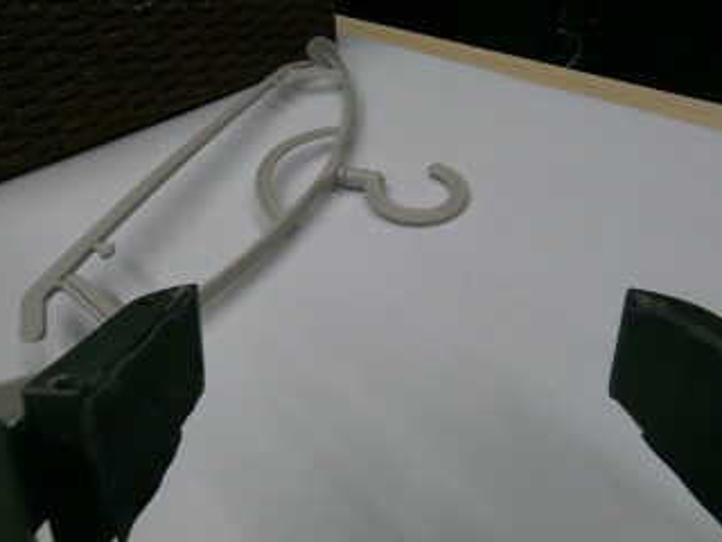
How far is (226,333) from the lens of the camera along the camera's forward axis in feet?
0.777

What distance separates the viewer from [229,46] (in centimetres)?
42.0

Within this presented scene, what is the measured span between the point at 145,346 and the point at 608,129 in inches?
14.25

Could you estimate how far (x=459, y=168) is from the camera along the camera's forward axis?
0.326m

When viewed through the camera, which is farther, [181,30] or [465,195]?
[181,30]

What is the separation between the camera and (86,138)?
0.376 meters

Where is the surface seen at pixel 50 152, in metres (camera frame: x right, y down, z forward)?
(-0.233, -0.089, 0.364)

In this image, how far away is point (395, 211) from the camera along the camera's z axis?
0.289 meters

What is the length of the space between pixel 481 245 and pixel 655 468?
132 mm

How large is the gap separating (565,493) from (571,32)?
5.224 ft

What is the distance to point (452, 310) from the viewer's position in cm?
23.6

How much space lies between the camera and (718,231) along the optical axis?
26.0 cm

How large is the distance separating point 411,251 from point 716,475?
0.661 ft

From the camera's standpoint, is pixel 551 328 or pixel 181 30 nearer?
pixel 551 328

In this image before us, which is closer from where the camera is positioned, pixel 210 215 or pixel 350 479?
pixel 350 479

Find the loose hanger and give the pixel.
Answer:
(253, 204)

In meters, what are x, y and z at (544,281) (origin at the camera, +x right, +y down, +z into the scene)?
(0.092, 0.005, 0.245)

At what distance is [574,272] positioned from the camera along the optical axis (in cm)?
24.8
